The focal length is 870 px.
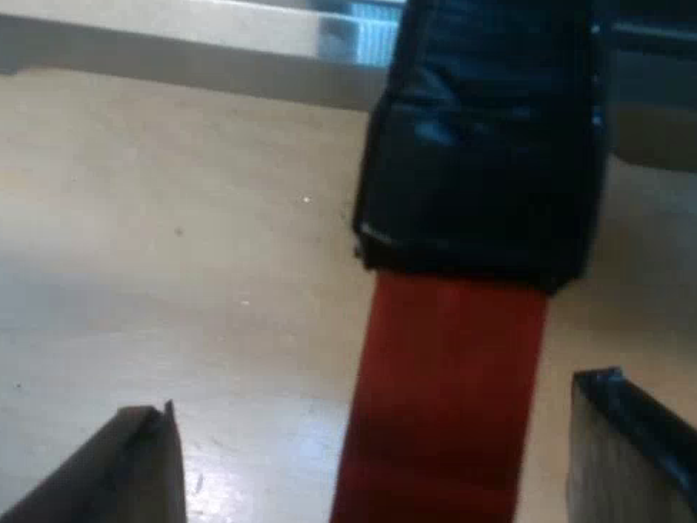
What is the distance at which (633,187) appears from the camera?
0.251 m

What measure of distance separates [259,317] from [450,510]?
0.167 meters

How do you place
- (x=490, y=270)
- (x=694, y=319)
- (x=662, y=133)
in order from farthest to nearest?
(x=694, y=319)
(x=662, y=133)
(x=490, y=270)

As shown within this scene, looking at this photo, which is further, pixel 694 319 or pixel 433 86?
pixel 694 319

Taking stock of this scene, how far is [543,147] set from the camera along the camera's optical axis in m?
0.094

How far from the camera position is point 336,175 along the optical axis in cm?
25.7

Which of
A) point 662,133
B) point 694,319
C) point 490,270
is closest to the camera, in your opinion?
point 490,270

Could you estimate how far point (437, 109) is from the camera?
0.094 m

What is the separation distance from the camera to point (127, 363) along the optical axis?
0.857 ft

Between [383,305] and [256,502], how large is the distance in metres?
0.177

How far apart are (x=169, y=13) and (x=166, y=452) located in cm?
12.9

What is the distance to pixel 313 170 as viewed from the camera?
257 mm

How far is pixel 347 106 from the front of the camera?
0.775ft

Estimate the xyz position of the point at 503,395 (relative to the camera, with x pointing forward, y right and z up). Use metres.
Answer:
(0.096, 0.017, -0.015)

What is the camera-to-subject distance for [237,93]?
0.774 ft

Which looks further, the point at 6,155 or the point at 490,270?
the point at 6,155

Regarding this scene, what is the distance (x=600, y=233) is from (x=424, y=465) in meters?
0.170

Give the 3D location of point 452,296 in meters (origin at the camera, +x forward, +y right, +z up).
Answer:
(0.096, 0.011, -0.004)

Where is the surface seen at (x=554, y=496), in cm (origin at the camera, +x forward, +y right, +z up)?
(25.2, 5.9, -6.8)

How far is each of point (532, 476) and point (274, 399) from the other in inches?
3.07

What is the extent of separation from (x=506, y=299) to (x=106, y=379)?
7.52 inches

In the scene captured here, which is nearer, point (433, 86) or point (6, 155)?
point (433, 86)

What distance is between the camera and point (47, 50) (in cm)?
22.8
